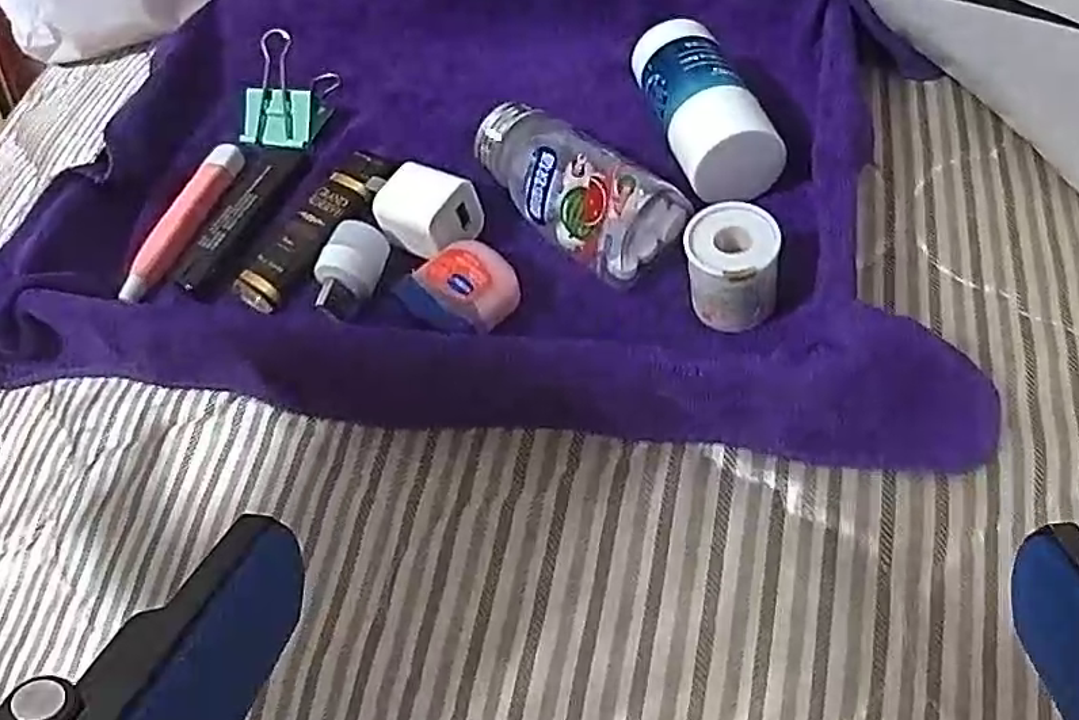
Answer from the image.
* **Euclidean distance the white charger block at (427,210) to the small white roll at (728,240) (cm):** 10.4
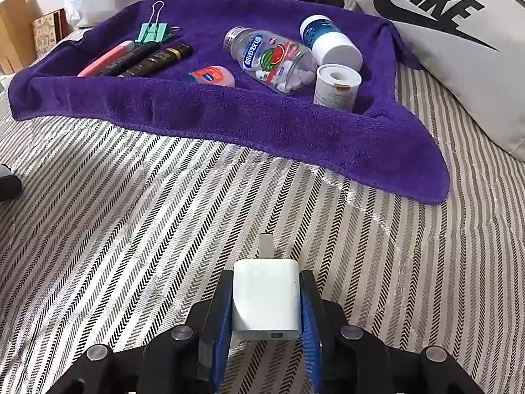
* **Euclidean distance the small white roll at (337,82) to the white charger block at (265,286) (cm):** 12.8
